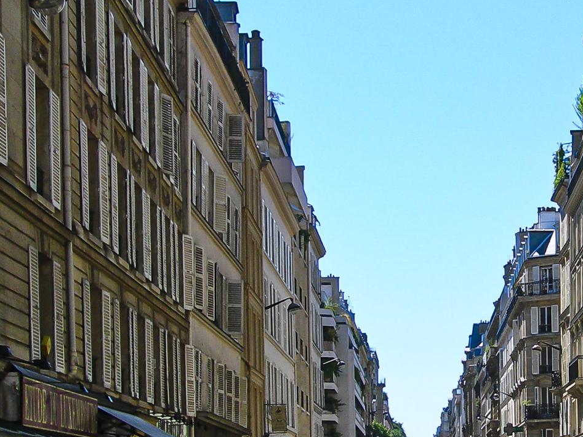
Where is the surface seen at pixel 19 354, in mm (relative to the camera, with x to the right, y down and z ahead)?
(-4301, 2170, 22195)

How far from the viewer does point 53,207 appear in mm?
24577

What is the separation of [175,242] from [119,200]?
23.8 ft

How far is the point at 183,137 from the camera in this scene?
131 feet

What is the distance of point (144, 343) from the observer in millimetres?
32897

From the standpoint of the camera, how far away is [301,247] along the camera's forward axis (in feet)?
259

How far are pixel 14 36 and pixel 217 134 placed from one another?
24.1 metres

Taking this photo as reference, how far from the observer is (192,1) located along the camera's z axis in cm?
4196

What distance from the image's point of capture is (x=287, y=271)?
70.0 meters

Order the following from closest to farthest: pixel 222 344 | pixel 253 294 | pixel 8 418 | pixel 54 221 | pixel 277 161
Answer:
pixel 8 418 < pixel 54 221 < pixel 222 344 < pixel 253 294 < pixel 277 161

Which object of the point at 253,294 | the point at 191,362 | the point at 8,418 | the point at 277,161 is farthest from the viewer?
the point at 277,161

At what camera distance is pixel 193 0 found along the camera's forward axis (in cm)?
4202

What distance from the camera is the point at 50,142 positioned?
2482cm

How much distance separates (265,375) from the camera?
5811cm

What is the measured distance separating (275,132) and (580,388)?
67.8 ft

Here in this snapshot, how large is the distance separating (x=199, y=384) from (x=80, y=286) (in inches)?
574

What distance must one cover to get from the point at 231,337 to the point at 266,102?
22.1 meters

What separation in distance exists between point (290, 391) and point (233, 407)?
67.7 ft

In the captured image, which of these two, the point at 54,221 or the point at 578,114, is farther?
the point at 578,114

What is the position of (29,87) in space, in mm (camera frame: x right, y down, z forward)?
(-4362, -2197, 23529)

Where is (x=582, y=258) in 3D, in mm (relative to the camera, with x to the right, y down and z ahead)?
(13763, 1875, 64104)

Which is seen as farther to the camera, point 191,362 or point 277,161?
point 277,161
